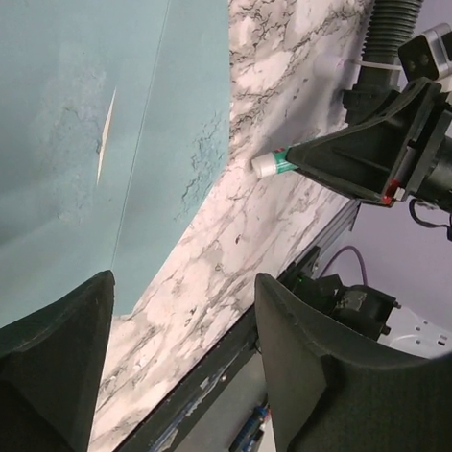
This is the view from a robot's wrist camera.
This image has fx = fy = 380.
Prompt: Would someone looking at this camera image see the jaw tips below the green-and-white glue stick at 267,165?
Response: yes

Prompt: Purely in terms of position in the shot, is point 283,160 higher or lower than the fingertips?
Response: higher

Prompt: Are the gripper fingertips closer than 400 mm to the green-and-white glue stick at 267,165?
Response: yes

